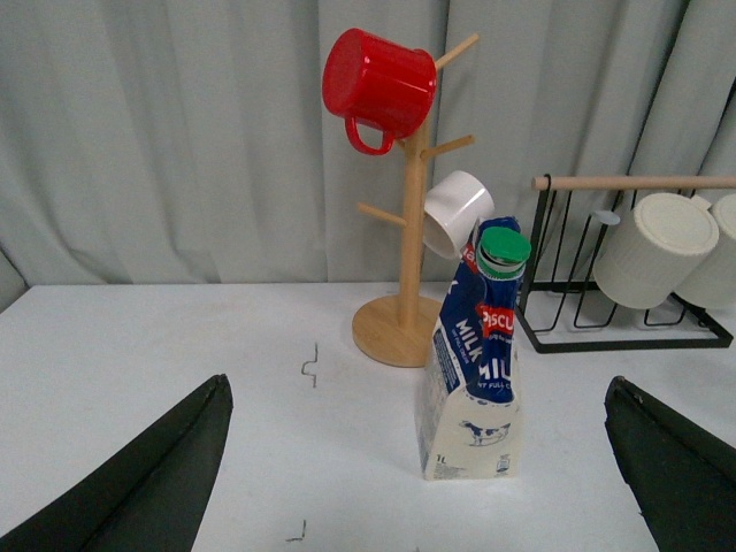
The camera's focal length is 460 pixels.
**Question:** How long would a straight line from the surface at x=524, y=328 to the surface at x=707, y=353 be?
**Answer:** The distance is about 198 millimetres.

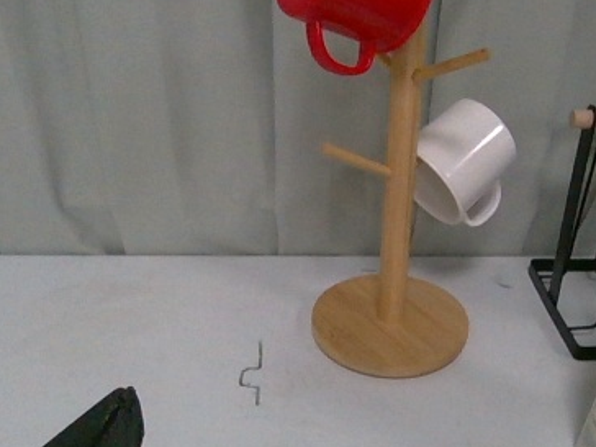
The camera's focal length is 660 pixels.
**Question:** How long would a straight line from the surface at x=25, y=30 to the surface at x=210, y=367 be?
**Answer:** The distance is about 282 millimetres.

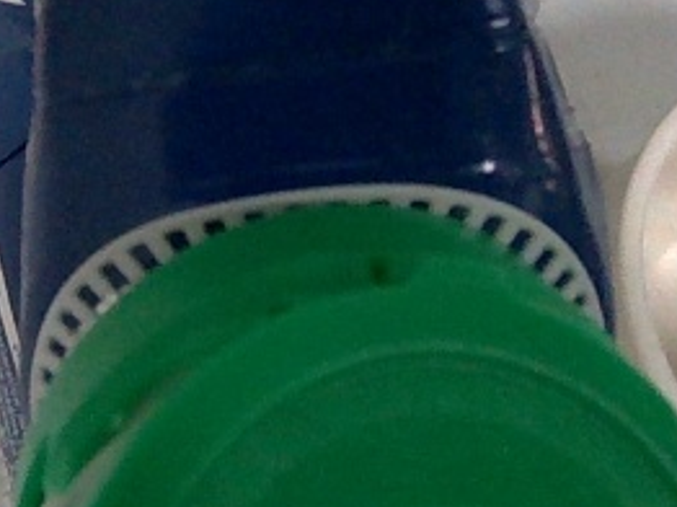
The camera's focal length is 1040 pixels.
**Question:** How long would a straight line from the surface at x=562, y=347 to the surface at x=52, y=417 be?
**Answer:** The distance is about 32 millimetres.

